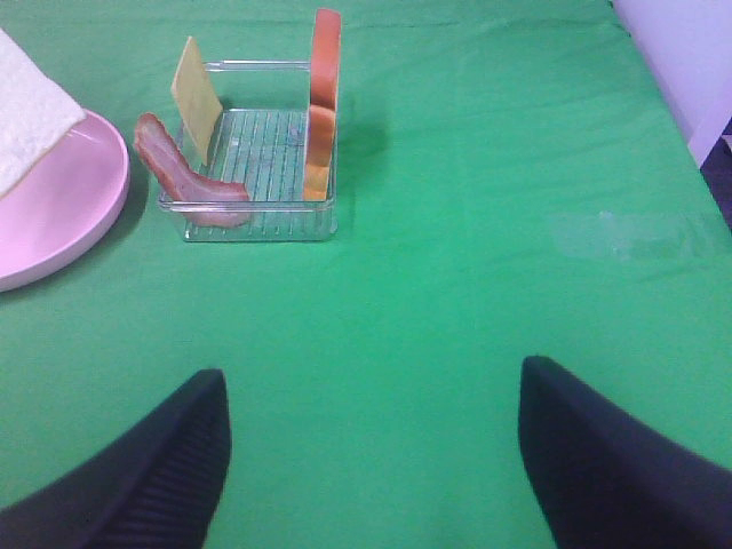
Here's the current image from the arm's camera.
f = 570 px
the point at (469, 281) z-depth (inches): 17.4
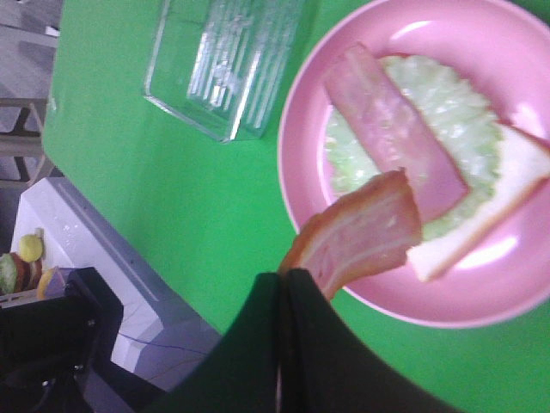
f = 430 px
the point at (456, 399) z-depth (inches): 11.4
